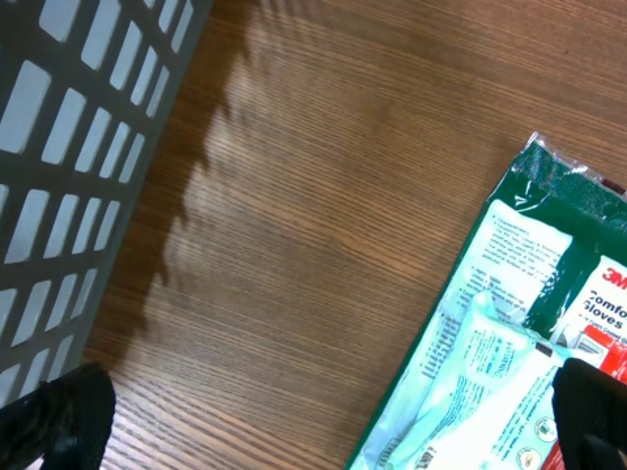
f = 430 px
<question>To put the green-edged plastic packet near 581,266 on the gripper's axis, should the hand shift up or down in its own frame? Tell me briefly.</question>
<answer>Go down.</answer>
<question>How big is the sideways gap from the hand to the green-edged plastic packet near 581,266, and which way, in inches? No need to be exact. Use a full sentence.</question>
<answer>I need to move sideways to line up with the green-edged plastic packet near 581,266, and the move is 6 inches right.</answer>
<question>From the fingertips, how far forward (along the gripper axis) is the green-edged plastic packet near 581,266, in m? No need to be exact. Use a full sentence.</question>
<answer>In the pointing direction, the distance still to close between the jaws and the green-edged plastic packet near 581,266 is 0.15 meters.</answer>
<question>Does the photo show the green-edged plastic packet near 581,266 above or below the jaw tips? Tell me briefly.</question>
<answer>The green-edged plastic packet near 581,266 appears above the jaw tips in the photo.</answer>
